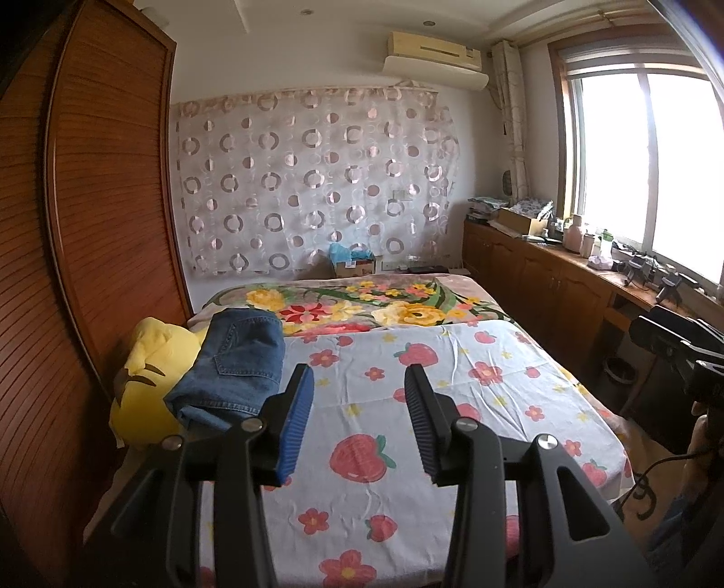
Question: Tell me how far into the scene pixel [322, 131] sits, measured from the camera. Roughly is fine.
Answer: 1.77 m

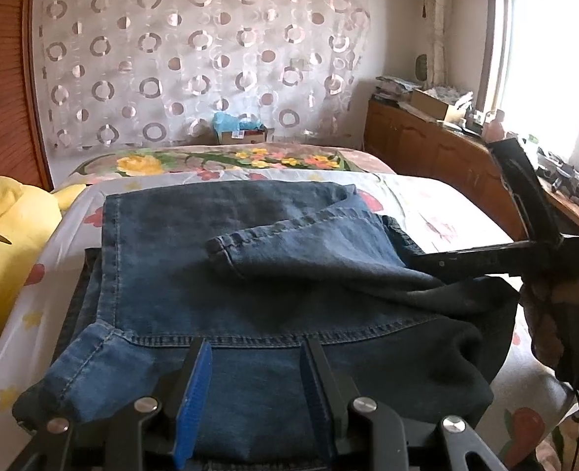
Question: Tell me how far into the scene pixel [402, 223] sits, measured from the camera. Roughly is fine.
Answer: 0.40 m

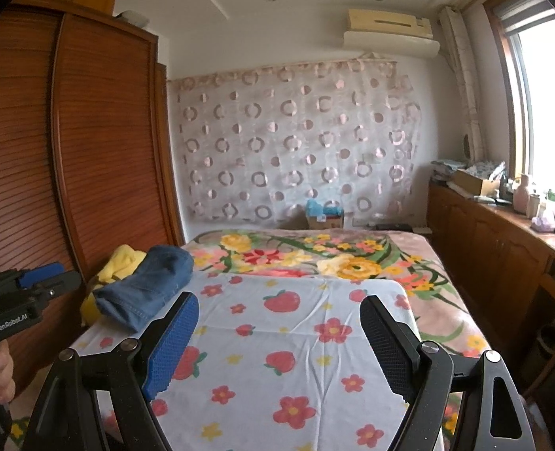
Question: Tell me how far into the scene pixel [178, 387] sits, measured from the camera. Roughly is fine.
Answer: 0.29 m

